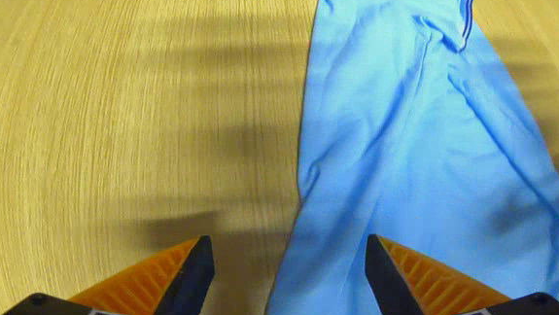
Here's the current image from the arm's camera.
At what distance from the camera does the surface at x=125, y=8 appear?

I'd estimate 274 millimeters.

Does the camera see the surface at x=187, y=153 at a greater distance than the surface at x=526, y=78?

No.

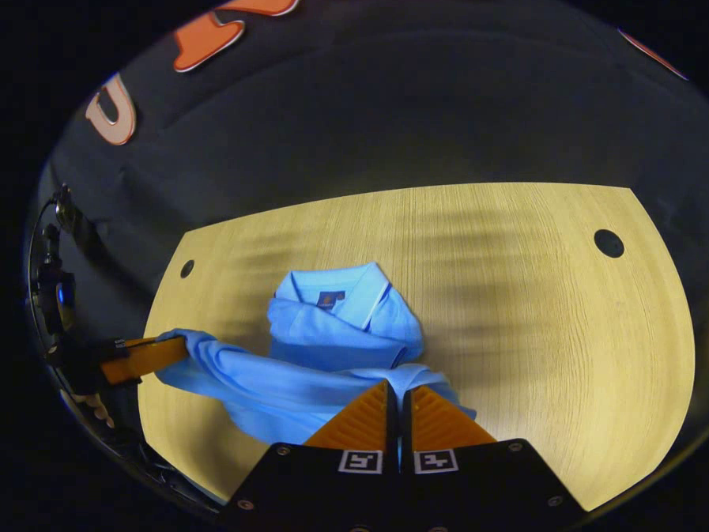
At what distance from the camera does the surface at x=556, y=188 appear?

I'd estimate 316 millimeters.

Does the camera see the surface at x=408, y=257 at a greater distance than the surface at x=434, y=434?

Yes.

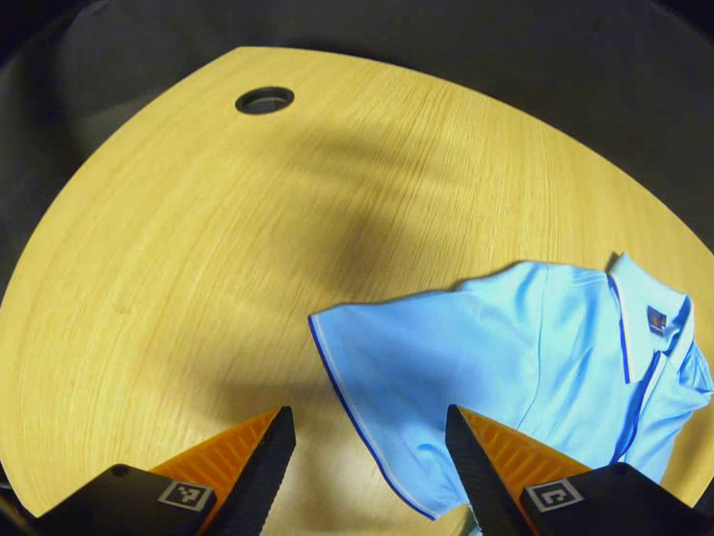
At what distance from the camera does the surface at x=472, y=128 appear?

I'd estimate 257 millimeters.

Does the camera see the surface at x=375, y=79 at a greater distance than the surface at x=200, y=244?

Yes.

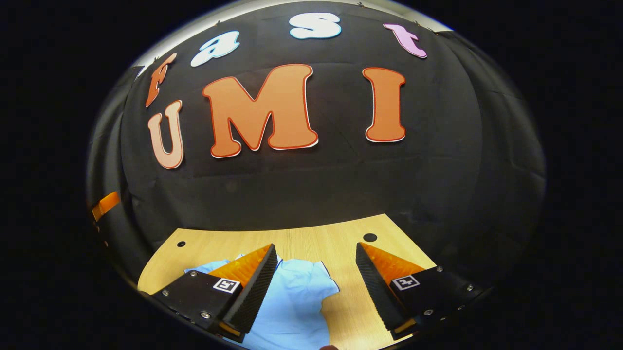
At what distance from the camera does the surface at x=373, y=155 appear?

I'd estimate 513 millimeters.

Does the camera see the surface at x=421, y=156 at a greater distance than the surface at x=289, y=92?

Yes.

